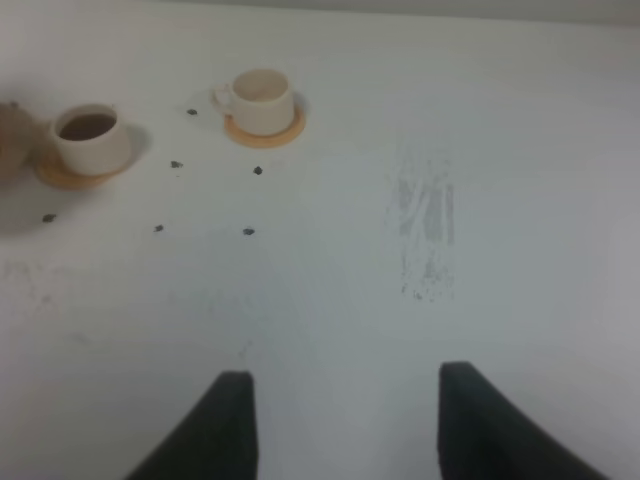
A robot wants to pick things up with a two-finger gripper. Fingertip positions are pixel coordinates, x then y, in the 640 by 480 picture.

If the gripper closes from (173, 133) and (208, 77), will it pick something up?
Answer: No

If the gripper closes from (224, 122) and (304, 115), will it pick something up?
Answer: Yes

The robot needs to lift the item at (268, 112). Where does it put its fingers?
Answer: [[223, 120], [304, 114]]

